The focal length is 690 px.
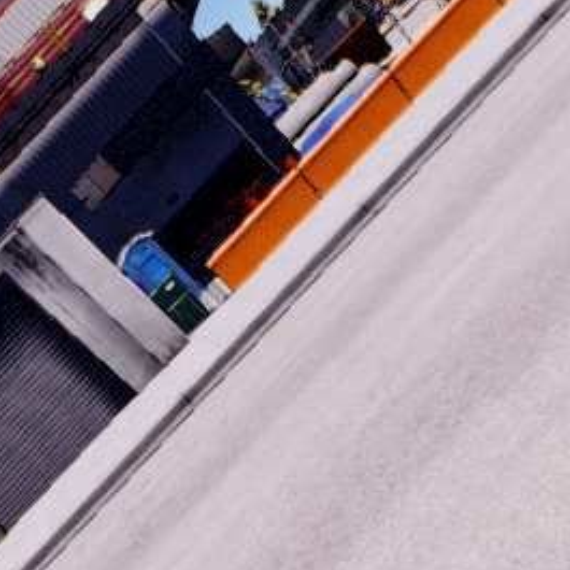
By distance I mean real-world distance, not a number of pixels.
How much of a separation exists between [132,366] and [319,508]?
1198cm

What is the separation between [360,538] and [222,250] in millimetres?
13073

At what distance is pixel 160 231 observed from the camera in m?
25.6

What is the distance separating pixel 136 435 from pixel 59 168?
13916mm

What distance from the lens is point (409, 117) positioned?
58.5 ft

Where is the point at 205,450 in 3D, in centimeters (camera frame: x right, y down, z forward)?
(-121, 254, 1012)

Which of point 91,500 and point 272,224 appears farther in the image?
point 272,224

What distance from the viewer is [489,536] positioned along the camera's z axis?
419 centimetres

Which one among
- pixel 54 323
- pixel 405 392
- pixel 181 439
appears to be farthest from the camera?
pixel 54 323

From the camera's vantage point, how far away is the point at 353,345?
8914 millimetres

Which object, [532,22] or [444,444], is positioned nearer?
[444,444]

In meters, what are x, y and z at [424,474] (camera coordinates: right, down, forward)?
(1.09, 1.50, 5.29)

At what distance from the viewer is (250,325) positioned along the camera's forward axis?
44.1 feet

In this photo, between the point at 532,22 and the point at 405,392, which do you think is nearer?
the point at 405,392

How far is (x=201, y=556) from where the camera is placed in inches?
281

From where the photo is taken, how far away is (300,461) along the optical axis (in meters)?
7.23

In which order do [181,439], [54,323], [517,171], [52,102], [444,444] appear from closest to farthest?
[444,444]
[517,171]
[181,439]
[54,323]
[52,102]

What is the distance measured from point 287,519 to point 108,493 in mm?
7113

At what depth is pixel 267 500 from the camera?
23.1 feet

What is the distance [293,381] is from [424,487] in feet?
14.9

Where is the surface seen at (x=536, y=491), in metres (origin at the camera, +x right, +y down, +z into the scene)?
(1.56, 1.30, 4.24)

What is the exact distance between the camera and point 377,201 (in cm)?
1416

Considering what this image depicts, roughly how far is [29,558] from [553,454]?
11036mm
